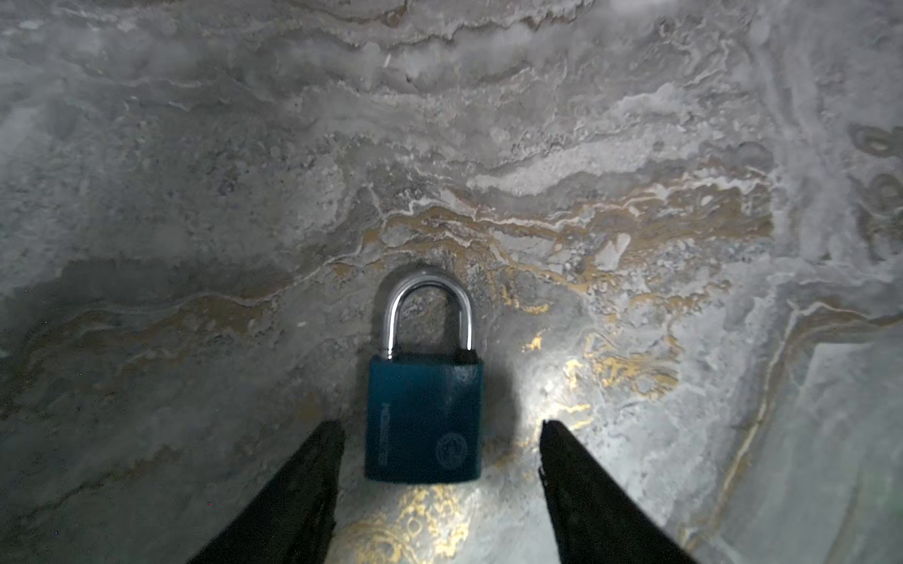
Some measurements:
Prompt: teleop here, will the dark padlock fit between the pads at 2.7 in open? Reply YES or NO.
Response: YES

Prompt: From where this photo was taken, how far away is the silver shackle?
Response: Roughly 4.4 in from the viewpoint.

